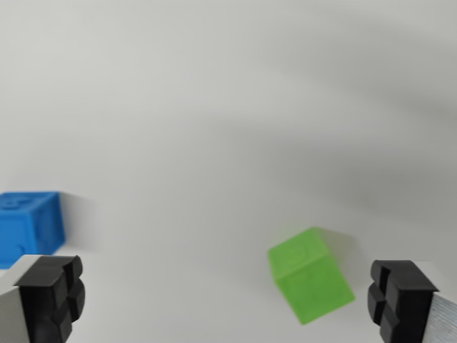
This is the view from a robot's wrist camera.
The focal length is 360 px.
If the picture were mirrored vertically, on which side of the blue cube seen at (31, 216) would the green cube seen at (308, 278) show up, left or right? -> right
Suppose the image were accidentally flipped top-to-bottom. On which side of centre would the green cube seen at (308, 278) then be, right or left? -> right
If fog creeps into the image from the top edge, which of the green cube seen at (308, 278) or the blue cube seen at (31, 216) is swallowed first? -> the blue cube
